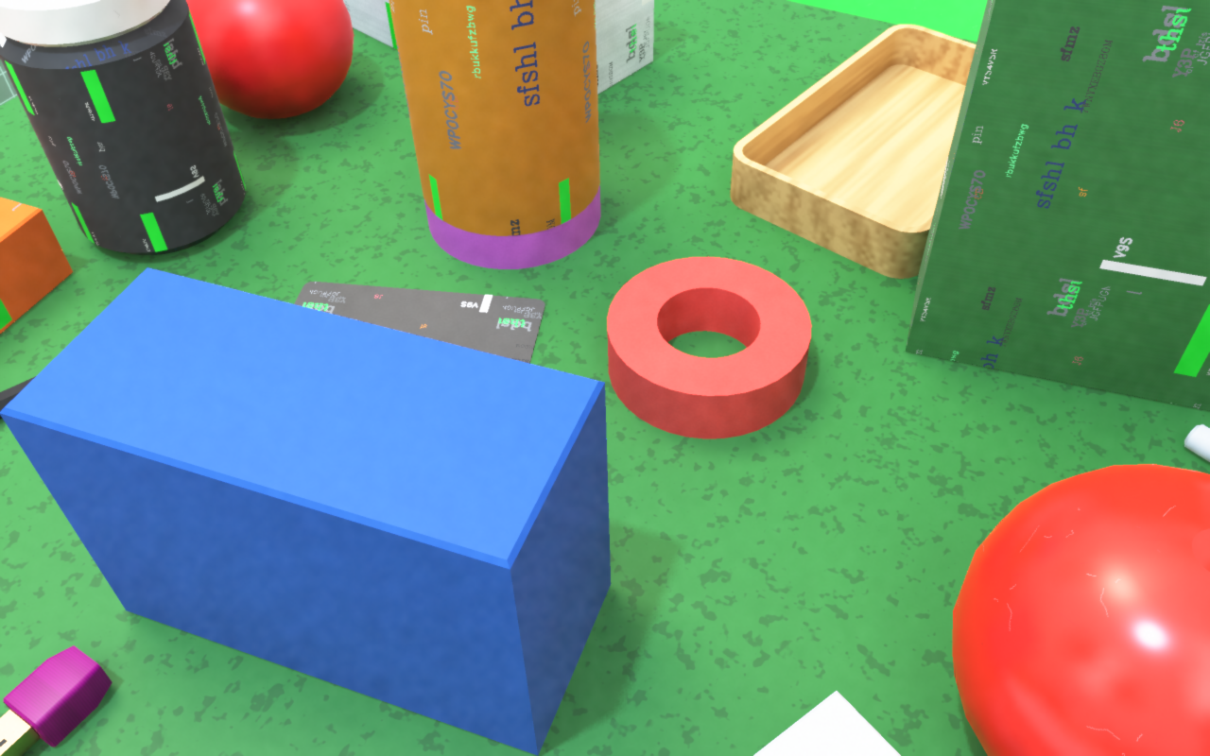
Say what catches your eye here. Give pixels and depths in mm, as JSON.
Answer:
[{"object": "plug", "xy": [52, 701], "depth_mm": 250}, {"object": "block", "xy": [335, 496], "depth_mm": 205}]

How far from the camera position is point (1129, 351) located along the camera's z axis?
1.035 feet

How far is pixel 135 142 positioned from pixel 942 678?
0.967 feet

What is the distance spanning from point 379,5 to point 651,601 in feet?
1.048

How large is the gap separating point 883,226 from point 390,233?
17.6cm

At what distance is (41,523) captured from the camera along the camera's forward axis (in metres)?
0.302

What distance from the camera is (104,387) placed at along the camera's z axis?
22.7 cm

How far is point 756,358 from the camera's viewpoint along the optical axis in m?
0.315

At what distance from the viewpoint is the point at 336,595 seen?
0.228 metres

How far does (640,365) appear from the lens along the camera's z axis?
31.4 centimetres

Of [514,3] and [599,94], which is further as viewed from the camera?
[599,94]

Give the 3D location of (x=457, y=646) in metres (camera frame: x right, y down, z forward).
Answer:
(-0.031, 0.057, 0.225)

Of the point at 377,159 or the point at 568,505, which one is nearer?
the point at 568,505

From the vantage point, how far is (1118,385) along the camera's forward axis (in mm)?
325

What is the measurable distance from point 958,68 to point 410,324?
25.9 centimetres

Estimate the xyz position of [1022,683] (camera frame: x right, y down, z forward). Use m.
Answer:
(0.081, 0.059, 0.205)

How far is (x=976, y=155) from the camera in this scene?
0.286 m

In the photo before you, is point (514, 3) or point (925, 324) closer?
point (514, 3)
